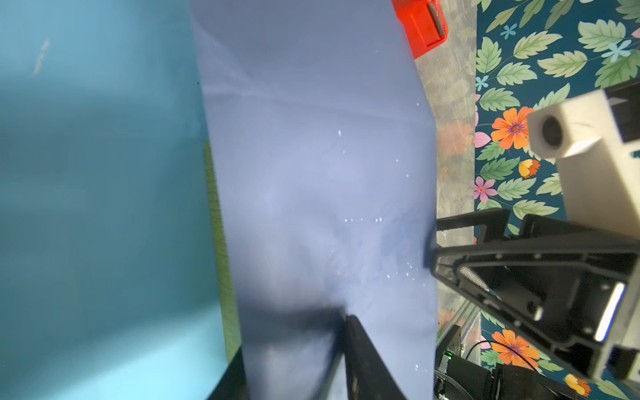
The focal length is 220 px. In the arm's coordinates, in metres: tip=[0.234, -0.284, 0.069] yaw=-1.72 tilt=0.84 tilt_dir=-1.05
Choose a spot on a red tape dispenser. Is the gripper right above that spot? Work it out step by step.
Red tape dispenser: at (421, 17)
Where the gripper would land: (305, 330)
Offset right in the picture ≈ 0.119 m
Offset up in the picture ≈ 0.188 m
Picture right, in the arm's axes = (cos(yaw), sin(yaw)) = (cos(-1.72), sin(-1.72)) = (-0.149, -0.989)
Picture up, in the arm's axes = (-sin(yaw), cos(yaw)) = (0.989, -0.149)
Move = offset right * picture right + offset up * picture up = 0.119 * (-0.149, -0.989) + 0.188 * (0.989, -0.149) = (0.168, -0.146) m
Target = tip + move = (0.234, -0.284) + (0.168, -0.146) = (0.402, -0.430) m
Length of the move = sqrt(0.168^2 + (-0.146)^2) = 0.223 m
Lined up (within 0.02 m)? 0.223 >= 0.02, so no
